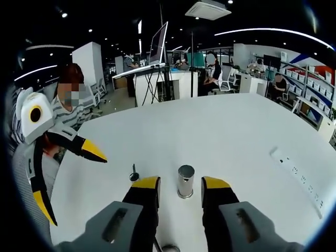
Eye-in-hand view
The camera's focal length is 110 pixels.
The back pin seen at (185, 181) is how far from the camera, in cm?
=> 11.9 cm
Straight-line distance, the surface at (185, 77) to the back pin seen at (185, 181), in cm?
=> 191.7 cm
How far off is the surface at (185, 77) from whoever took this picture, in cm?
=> 178.0 cm
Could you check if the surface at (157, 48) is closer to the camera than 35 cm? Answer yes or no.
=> No
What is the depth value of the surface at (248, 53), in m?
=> 3.309 m
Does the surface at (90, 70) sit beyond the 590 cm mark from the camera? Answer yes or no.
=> No
